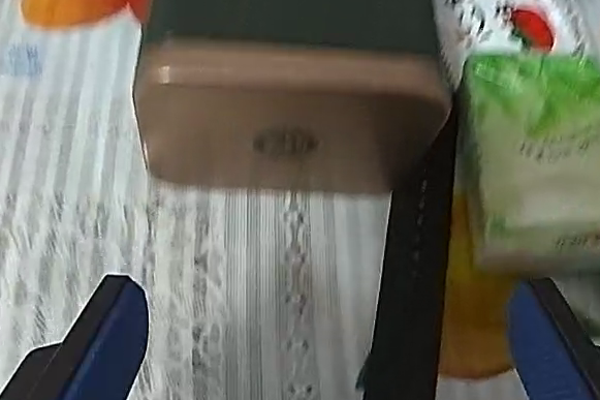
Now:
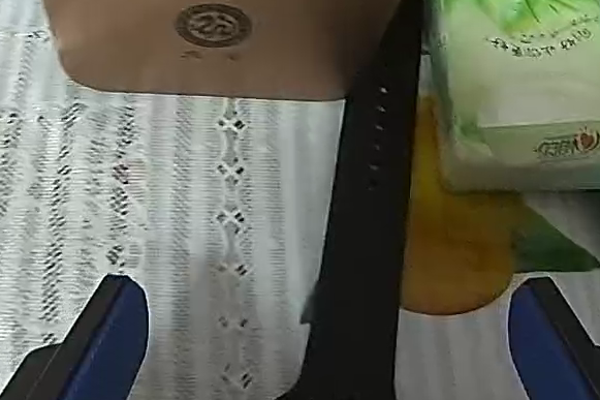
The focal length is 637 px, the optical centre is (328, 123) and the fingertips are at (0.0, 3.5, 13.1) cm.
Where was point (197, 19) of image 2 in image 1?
[273, 139]
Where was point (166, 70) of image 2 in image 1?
[237, 171]
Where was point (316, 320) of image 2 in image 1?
[369, 385]
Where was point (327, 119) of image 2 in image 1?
[377, 212]
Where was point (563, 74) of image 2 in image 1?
[578, 176]
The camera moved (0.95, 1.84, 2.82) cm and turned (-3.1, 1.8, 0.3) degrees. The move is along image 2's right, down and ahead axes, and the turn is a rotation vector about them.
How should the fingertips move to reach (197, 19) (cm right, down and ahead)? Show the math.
In image 1: (273, 139)
Lens distortion: small
With the camera's turn undone = (273, 139) rotated by (3.1, -1.8, -0.3) degrees = (253, 105)
Disparity in y = 105 − 19 = 86 px
Pixels from centre = 105 − 123 = -18 px
Depth = (focal length × move down − pixels from centre × move ahead) / disparity = (637 × 1.84 − (-18) × 2.82) / 86 = (1172.08 − (-50.76)) / 86 = 1222.84 / 86 = 14.2 cm
Right of the camera = (x − centre x) × depth / focal length = (197 − 328) × 14.2 / 637 = -2.9 cm
Down from the camera = (y − centre y) × depth / focal length = (19 − 123) × 14.2 / 637 = -2.3 cm
Offset = (right, down, depth) − fingertips = (-2.9, -2.3, 14.2) − (0.0, 3.5, 13.1) = (-2.9, -5.8, 1.1) cm
Between the fingers? no
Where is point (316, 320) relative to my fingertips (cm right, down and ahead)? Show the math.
In image 1: (369, 385)
Lens distortion: too large to triangulate
Estimated depth ≈ 14.8 cm
Right of the camera = (x − centre x) × depth / focal length = (316 − 328) × 14.8 / 637 = -0.3 cm
Down from the camera = (y − centre y) × depth / focal length = (320 − 123) × 14.8 / 637 = 4.6 cm
Offset = (right, down, depth) − fingertips = (-0.3, 4.6, 14.8) − (0.0, 3.5, 13.1) = (-0.3, 1.1, 1.7) cm
Between the fingers? maybe
